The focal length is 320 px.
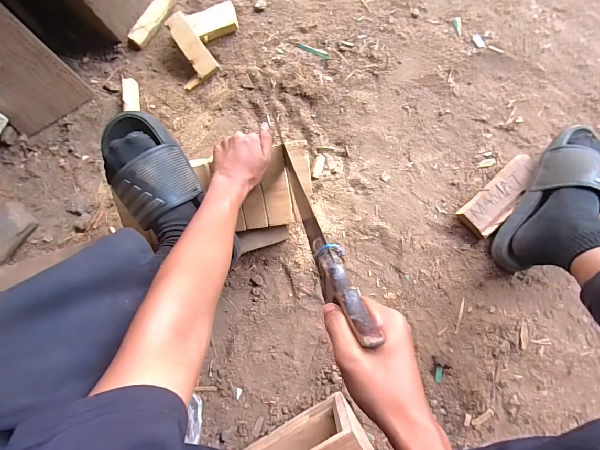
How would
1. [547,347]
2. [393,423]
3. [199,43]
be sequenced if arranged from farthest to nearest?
[199,43] > [547,347] > [393,423]

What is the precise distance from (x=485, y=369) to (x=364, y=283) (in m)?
0.241

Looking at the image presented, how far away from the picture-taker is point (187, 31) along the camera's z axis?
619mm

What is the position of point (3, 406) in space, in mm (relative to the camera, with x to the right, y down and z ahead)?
(-175, 107, 183)

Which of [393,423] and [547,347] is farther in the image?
[547,347]

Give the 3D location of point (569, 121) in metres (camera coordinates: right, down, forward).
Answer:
(0.498, -0.192, 0.611)

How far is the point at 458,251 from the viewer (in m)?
0.593

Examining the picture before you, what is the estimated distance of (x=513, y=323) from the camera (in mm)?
572

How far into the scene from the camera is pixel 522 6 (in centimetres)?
63.8

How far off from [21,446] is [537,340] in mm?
692

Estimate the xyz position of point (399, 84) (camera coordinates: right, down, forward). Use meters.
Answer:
(0.195, -0.279, 0.637)

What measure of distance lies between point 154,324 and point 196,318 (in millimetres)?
35

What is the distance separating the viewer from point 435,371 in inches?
22.65

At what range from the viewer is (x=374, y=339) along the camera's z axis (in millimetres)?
250

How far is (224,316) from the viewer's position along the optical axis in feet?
1.985

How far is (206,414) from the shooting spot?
22.89 inches

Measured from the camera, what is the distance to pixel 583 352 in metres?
0.570

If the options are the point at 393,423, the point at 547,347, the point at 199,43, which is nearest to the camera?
the point at 393,423

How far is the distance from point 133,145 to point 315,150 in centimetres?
33.4

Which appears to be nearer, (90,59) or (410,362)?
(410,362)

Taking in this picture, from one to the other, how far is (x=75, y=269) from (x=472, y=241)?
23.56 inches

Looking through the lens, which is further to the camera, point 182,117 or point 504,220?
point 182,117

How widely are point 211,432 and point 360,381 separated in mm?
465
